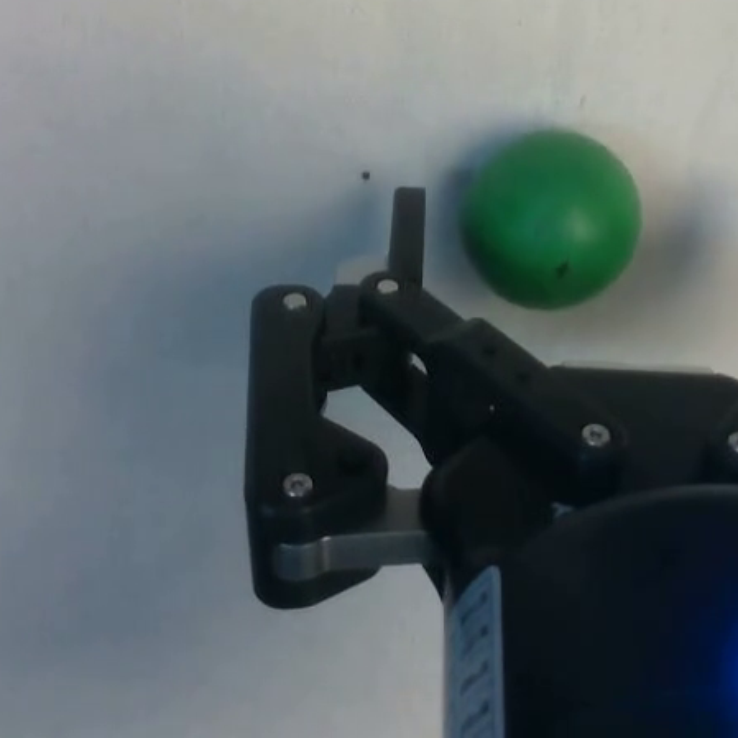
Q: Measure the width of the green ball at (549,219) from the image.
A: That'd be about 42 mm.
